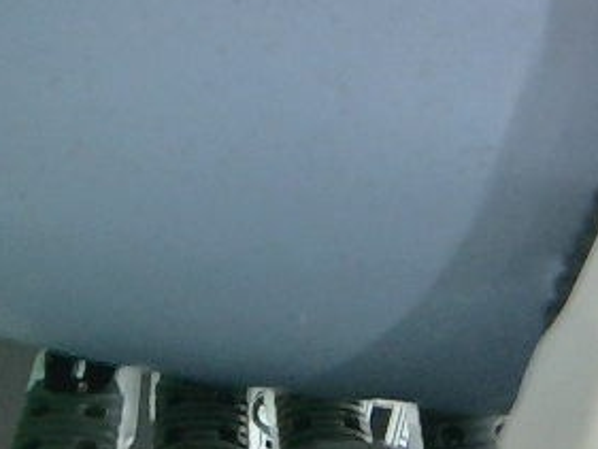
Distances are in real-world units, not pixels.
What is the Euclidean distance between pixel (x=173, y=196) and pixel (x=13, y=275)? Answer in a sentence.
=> The segment joining pixel (x=173, y=196) and pixel (x=13, y=275) has a length of 2.2cm.
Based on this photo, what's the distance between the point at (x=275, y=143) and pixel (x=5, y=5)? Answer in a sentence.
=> The straight-line distance between the point at (x=275, y=143) and pixel (x=5, y=5) is 3.4cm.
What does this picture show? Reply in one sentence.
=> It is a blurry close-up of a smooth blue-grey surface that fills most of the view, with a strip of dark green and shiny metallic parts along the bottom.
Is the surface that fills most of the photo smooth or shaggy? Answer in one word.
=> Smooth
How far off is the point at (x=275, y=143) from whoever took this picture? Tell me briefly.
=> The depth of the point at (x=275, y=143) is 9.3cm.
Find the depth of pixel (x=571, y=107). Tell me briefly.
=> Measured from the camera, pixel (x=571, y=107) is 9.2cm away.
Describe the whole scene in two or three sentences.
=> A plain blue-grey surface takes up most of the frame, with a darker curved band towards its right side. Below it is a row of dark green and shiny silvery parts with holes and slots. A pale, out-of-focus object cuts into the lower right corner.
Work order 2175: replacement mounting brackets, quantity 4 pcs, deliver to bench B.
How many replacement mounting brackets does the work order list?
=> 4 pcs
